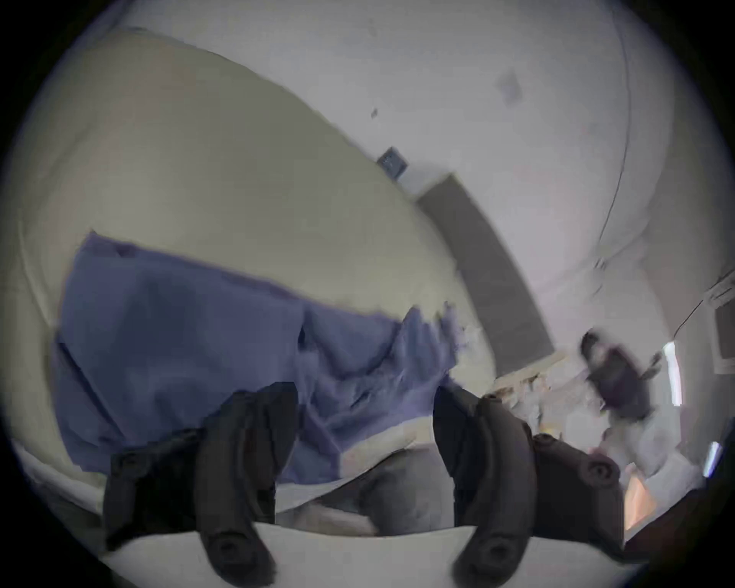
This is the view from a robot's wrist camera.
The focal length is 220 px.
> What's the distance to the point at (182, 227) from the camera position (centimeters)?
~13.4 centimeters
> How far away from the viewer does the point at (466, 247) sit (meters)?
~0.988 meters
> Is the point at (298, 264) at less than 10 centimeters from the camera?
No
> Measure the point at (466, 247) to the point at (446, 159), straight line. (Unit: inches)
~25.1 inches
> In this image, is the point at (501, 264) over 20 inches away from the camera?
Yes
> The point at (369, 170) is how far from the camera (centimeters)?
~82.3 centimeters
